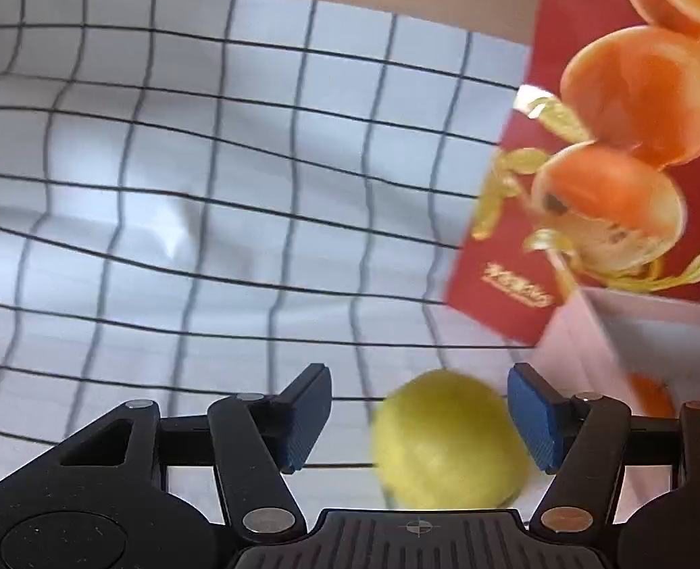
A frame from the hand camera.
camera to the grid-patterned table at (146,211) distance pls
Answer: Approx. 239 mm.
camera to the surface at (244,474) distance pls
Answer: Approx. 75 mm.
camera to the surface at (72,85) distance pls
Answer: Approx. 245 mm.
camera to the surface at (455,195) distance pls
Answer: Approx. 326 mm.
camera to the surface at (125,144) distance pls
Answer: Approx. 237 mm.
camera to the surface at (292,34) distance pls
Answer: Approx. 262 mm.
